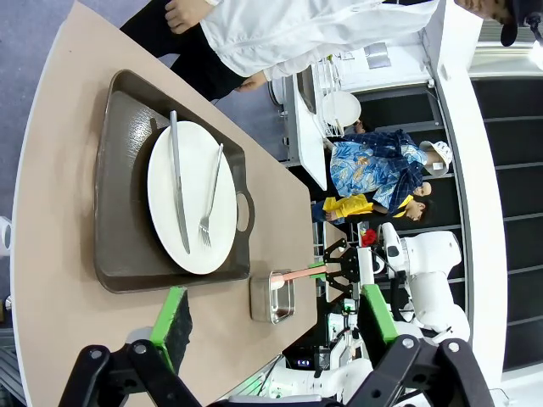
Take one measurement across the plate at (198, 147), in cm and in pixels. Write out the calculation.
Actual span ≈ 24.9 cm
Opposite edges: (179, 122), (204, 273)
Apparent span = √((204 - 179)² + (273 - 122)²) = 153 px
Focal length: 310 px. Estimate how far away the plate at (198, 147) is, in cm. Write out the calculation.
Distance = focal length · actual span / apparent span = 310 · 24.9 / 153 = 50.5 cm
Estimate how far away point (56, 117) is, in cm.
27.5
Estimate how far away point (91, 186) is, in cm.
32.2
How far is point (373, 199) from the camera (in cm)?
202.9
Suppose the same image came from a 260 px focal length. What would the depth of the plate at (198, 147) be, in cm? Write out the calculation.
Distance = focal length · actual span / apparent span = 260 · 24.9 / 153 = 42.3 cm
